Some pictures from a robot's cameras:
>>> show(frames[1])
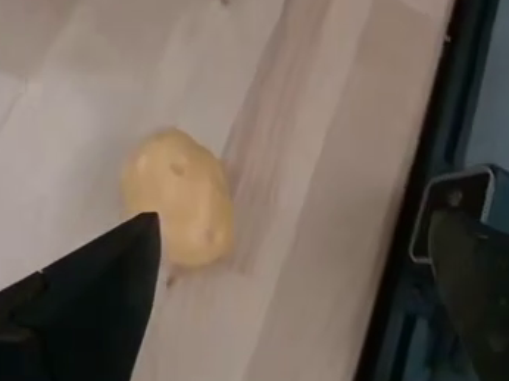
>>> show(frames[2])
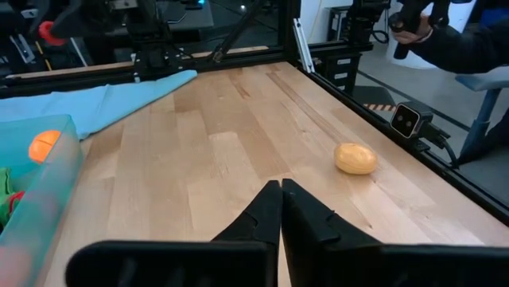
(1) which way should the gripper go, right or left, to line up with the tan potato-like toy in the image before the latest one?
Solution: left
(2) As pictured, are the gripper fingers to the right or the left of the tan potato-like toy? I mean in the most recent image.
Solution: left
